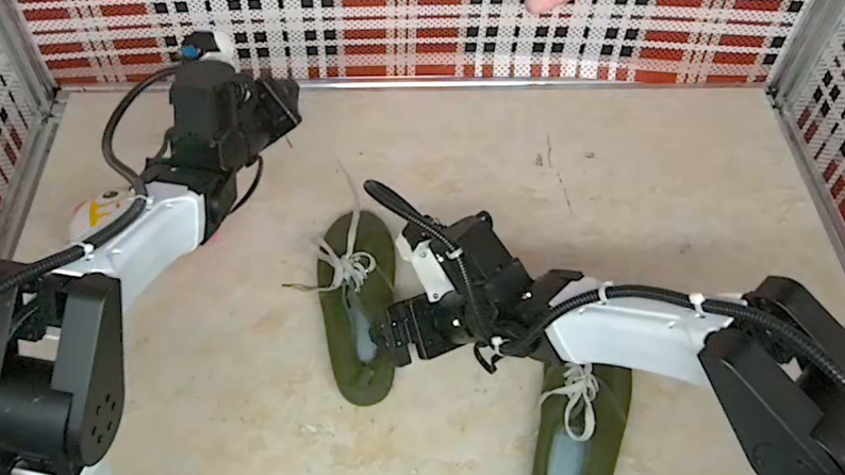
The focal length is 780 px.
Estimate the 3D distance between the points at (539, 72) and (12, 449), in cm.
98.2
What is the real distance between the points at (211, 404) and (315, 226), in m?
0.270
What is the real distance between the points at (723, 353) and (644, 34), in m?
0.812
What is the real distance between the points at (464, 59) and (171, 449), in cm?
73.0
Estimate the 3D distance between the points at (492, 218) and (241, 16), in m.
0.579
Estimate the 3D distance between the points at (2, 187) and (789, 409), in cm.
107.8
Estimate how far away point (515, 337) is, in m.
0.690
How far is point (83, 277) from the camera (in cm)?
53.1
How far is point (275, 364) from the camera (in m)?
0.945
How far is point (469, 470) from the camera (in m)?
0.863
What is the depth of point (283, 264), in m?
1.063
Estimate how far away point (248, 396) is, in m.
0.920
